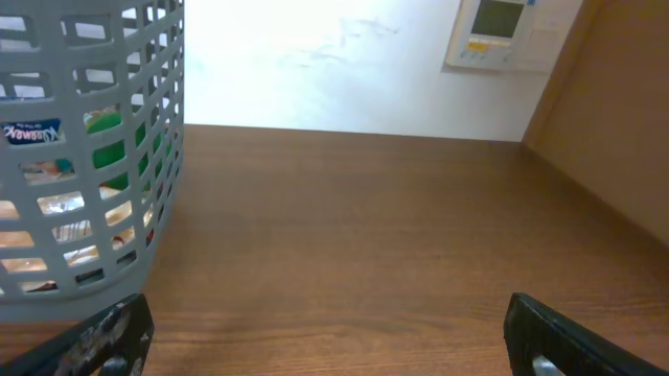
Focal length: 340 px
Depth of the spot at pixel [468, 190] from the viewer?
Depth: 0.515 m.
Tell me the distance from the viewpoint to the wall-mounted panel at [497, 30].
I'd say 0.577 m.
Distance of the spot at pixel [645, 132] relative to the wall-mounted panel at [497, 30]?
Roughly 0.273 m in a straight line.
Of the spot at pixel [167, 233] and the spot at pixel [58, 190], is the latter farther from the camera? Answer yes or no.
No
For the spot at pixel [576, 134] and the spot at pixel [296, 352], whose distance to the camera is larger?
The spot at pixel [576, 134] is the farther one.
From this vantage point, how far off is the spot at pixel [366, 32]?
The depth is 0.552 m.
